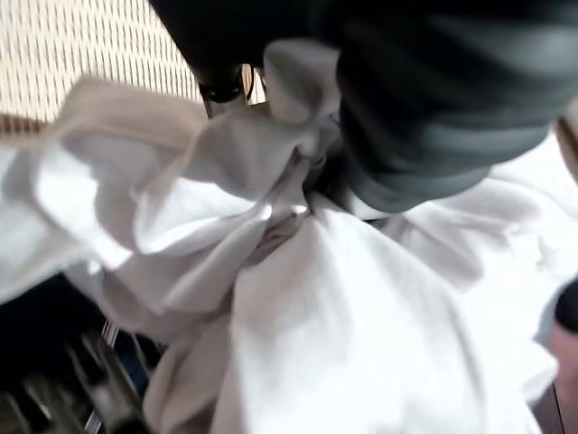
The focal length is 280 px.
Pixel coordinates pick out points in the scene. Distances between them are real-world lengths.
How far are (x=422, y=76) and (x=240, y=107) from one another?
62mm

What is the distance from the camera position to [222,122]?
95 millimetres

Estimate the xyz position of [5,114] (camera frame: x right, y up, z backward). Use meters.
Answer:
(-0.259, 0.106, -0.250)

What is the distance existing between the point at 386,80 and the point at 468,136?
23 millimetres

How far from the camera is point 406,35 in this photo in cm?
5.1

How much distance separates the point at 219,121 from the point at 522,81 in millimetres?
81

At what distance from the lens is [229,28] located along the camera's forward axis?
0.253 feet

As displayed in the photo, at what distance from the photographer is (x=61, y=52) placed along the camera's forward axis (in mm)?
279

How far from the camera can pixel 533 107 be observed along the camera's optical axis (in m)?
0.056

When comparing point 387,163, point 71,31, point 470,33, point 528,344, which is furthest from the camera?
point 71,31

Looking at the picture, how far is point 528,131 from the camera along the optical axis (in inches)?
2.52

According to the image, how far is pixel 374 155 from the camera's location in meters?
0.078

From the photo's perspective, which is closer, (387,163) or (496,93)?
(496,93)

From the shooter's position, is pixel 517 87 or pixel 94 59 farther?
pixel 94 59

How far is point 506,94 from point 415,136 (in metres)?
0.018

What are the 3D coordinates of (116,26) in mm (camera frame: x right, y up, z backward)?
(-198, 230, -314)

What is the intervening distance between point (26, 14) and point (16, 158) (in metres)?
0.253

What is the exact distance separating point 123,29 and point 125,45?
0.055ft

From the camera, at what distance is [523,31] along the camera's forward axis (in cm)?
4.5

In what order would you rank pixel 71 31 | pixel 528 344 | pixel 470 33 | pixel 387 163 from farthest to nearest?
1. pixel 71 31
2. pixel 528 344
3. pixel 387 163
4. pixel 470 33

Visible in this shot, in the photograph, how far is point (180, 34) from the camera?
8.2 cm

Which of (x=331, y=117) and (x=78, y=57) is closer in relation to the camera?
(x=331, y=117)

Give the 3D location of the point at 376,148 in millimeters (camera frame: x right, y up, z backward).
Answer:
(22, 23, -76)
